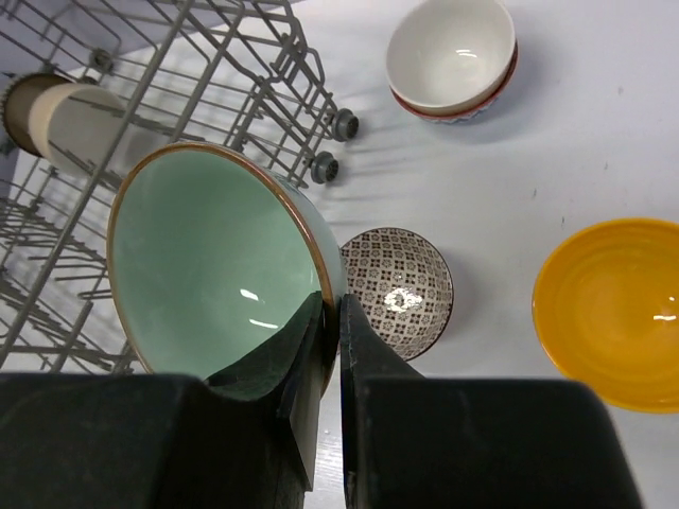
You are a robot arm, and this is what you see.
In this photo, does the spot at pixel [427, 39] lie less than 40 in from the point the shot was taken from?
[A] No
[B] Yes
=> [B]
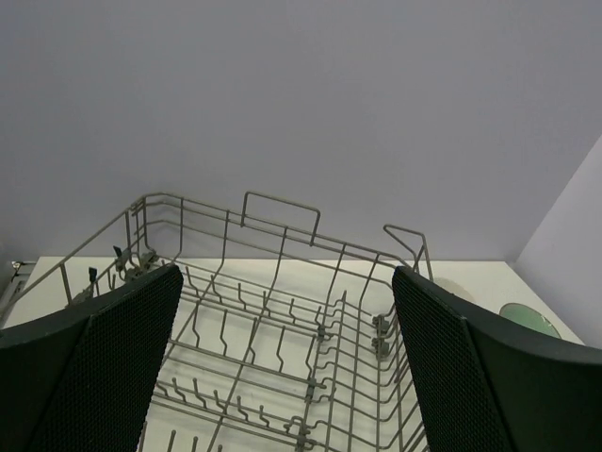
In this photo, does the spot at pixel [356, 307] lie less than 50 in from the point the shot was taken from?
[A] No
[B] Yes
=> [B]
